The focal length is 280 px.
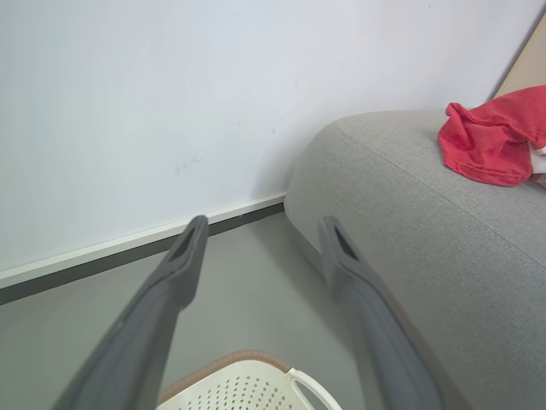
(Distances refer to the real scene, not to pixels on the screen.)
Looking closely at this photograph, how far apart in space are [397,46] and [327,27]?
0.240m

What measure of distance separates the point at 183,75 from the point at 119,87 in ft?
0.293

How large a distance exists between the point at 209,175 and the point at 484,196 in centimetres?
43.5

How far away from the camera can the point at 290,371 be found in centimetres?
30.9

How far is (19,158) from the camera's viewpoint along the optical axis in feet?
1.065

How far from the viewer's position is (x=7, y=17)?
0.833ft

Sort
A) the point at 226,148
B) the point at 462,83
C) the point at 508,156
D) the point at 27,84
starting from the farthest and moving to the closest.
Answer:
1. the point at 462,83
2. the point at 226,148
3. the point at 508,156
4. the point at 27,84

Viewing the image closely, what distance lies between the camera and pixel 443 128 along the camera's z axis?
448 mm

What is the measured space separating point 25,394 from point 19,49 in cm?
42.2

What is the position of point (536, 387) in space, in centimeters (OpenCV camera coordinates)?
(30.1, 20.7, 30.2)

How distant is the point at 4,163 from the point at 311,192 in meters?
0.448

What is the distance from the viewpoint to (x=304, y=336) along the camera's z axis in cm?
50.4

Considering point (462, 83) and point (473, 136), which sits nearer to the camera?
point (473, 136)

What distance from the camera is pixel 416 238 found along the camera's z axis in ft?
1.271

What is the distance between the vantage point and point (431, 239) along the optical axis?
37.5cm

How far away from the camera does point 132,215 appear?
1.571 ft

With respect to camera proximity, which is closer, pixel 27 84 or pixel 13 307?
pixel 27 84

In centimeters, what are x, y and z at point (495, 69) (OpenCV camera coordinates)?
(78.9, -48.1, 100.7)

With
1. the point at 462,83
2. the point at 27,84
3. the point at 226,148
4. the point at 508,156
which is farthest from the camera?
the point at 462,83

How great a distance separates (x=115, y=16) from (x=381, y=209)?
1.388ft

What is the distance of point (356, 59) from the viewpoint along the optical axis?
1.980 ft

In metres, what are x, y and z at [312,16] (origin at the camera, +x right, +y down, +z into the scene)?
(0.066, -0.316, 0.477)

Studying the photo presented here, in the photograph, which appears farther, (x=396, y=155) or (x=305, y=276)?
(x=305, y=276)
